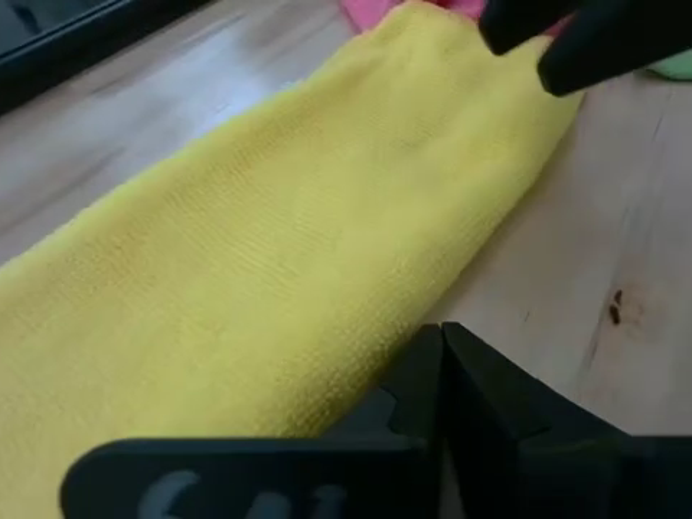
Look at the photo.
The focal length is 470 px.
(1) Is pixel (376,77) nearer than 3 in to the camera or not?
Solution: nope
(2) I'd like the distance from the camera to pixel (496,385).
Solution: 2.8 in
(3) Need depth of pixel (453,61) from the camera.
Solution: 6.5 in
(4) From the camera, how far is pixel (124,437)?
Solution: 3.9 in
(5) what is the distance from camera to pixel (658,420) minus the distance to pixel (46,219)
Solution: -3.6 in
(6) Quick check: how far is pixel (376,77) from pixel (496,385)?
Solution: 5.1 in
